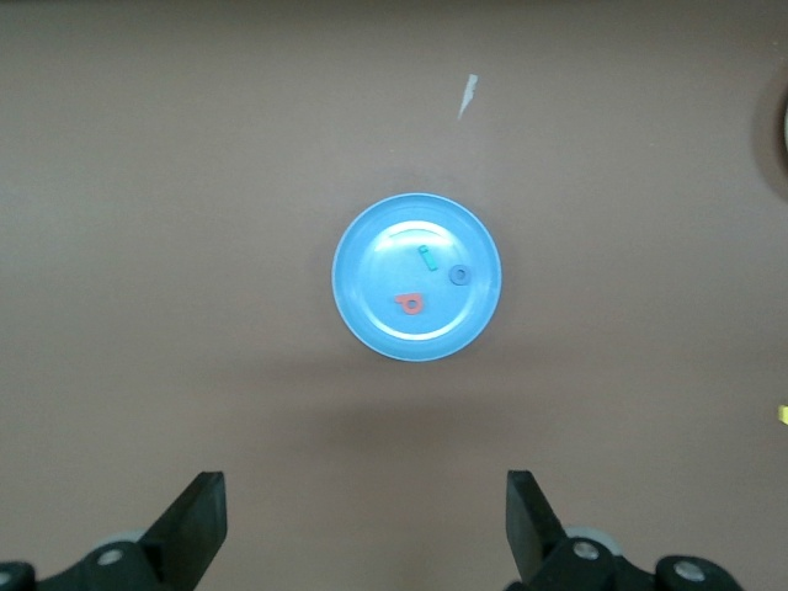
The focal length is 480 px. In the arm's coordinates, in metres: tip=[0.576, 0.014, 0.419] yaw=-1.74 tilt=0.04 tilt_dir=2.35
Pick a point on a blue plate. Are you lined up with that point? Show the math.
Blue plate: pixel (416, 264)
Where the gripper would land: (397, 310)
Offset right in the image: about 0.024 m
Offset up in the image: about 0.056 m
Image right, in the arm's axes = (cos(yaw), sin(yaw)) = (cos(-1.74), sin(-1.74)) = (-0.168, -0.986)
Image up, in the arm's axes = (-sin(yaw), cos(yaw)) = (0.986, -0.168)
Move = offset right * image right + offset up * image up = 0.024 * (-0.168, -0.986) + 0.056 * (0.986, -0.168) = (0.051, -0.033) m
New position = tip + move = (0.576, 0.014) + (0.051, -0.033) = (0.627, -0.019) m
Length of the move = sqrt(0.051^2 + (-0.033)^2) = 0.061 m
Lined up (within 0.02 m)? 0.061 >= 0.02, so no
